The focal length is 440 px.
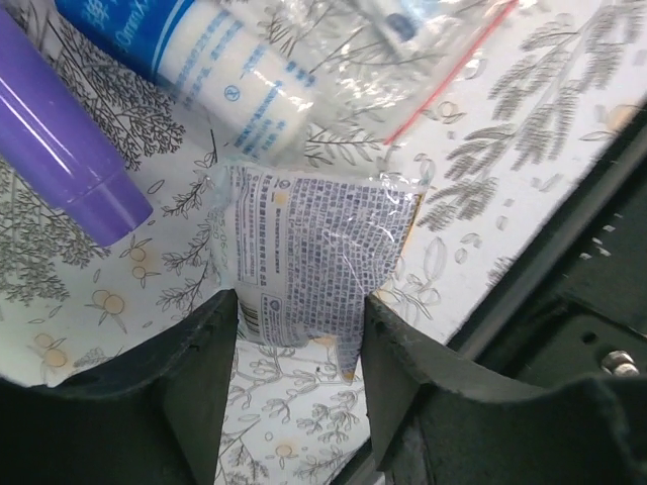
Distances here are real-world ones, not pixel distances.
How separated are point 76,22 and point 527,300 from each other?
206 millimetres

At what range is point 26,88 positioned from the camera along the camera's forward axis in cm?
13.1

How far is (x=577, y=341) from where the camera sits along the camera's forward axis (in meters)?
0.207

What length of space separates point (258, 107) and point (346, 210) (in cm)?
4.2

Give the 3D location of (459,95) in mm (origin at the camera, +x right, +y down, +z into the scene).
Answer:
(50, -54, 163)

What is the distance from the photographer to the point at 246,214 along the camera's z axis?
144 mm

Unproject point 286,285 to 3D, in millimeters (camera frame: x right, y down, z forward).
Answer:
(-13, 15, 149)

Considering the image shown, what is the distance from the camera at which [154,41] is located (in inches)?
4.89

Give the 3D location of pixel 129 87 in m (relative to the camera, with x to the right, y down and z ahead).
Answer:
(-0.072, -0.057, 0.157)

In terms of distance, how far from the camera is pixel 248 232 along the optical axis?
146 millimetres

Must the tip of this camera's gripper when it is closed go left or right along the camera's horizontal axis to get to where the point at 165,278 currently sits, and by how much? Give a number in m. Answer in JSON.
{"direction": "left", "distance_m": 0.061}

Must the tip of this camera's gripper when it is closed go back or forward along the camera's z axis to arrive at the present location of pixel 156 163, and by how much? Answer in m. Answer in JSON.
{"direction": "forward", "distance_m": 0.021}

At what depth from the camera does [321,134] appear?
167 millimetres

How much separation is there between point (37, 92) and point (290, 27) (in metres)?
0.085

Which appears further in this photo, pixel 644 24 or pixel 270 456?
pixel 270 456

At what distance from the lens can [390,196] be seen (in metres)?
0.134

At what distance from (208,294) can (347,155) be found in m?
0.088

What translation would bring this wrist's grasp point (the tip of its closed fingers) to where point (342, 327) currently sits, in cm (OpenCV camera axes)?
(1.6, 0.9, 0.1)

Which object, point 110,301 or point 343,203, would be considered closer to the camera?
point 343,203

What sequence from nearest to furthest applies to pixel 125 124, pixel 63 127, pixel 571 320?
pixel 63 127 → pixel 125 124 → pixel 571 320

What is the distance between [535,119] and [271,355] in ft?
0.501

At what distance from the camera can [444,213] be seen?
0.600ft

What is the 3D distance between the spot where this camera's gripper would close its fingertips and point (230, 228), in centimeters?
3.3

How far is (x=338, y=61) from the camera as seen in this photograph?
0.157m

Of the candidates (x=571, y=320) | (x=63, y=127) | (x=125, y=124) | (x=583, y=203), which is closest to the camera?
(x=63, y=127)

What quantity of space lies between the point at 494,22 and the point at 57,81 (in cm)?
14.9

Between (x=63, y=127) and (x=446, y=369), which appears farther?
(x=63, y=127)
